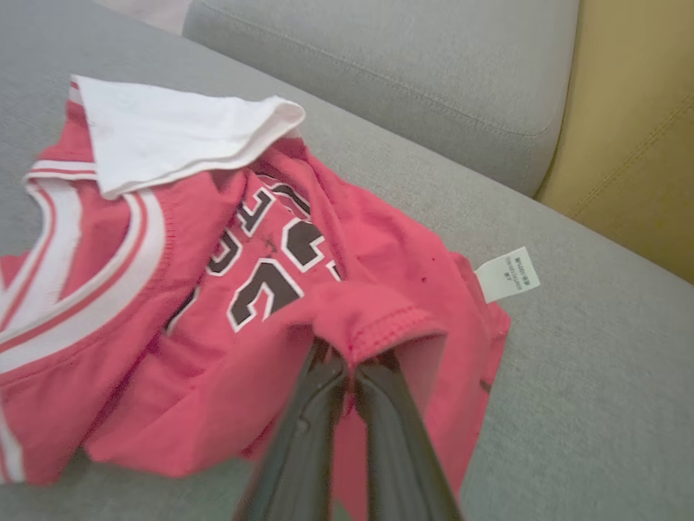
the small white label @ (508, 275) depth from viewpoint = 0.21 metres
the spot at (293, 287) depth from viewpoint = 0.18 metres
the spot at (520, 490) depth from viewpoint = 0.18 metres
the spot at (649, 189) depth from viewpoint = 0.37 metres
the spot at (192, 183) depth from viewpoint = 0.21 metres
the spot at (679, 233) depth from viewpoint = 0.38 metres
